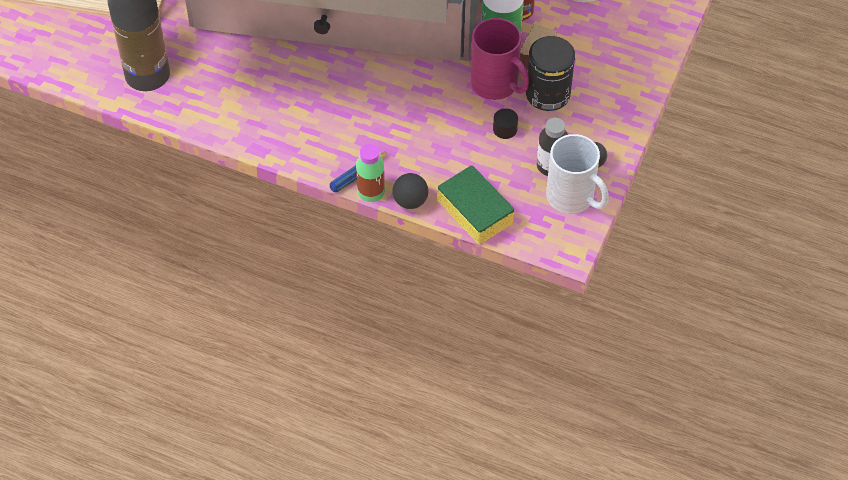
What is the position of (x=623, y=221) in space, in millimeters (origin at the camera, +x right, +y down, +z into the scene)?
(415, -38, 3492)

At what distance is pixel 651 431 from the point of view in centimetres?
322.2

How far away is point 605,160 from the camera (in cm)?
268.2

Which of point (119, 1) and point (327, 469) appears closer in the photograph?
point (119, 1)

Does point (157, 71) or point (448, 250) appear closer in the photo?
point (157, 71)

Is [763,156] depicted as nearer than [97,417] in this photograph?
No

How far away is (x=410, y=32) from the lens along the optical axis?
9.091ft

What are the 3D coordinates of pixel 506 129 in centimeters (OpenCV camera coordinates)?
(13.3, -17.8, 271.4)

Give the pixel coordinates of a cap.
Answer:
(505, 123)

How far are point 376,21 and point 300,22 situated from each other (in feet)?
0.432

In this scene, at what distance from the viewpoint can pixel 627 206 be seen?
3.514 m

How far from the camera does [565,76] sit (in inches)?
106.25

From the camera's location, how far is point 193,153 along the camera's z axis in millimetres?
2747

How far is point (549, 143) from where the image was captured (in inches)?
103.56

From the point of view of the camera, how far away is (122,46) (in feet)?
8.876

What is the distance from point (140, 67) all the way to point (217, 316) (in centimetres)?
76.3

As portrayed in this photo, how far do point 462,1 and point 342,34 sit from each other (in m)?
0.228

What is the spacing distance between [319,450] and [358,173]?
2.548 ft
